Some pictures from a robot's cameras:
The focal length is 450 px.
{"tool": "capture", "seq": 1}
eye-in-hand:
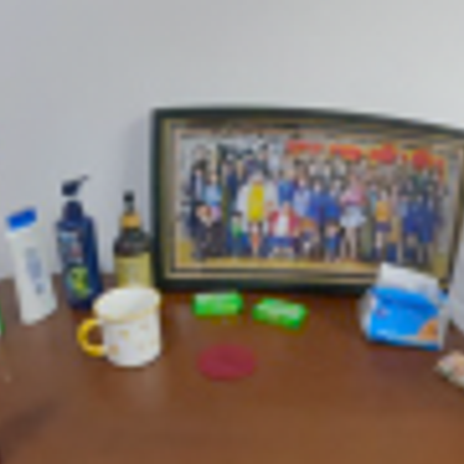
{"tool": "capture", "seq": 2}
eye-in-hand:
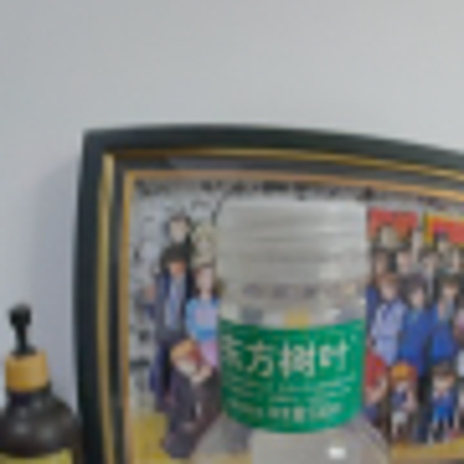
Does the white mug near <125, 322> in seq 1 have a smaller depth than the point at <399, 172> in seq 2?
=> nope
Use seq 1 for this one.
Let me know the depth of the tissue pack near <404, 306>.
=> roughly 26.4 inches
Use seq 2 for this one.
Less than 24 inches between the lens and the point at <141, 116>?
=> yep
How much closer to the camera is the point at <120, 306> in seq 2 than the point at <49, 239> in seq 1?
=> 22.4 inches
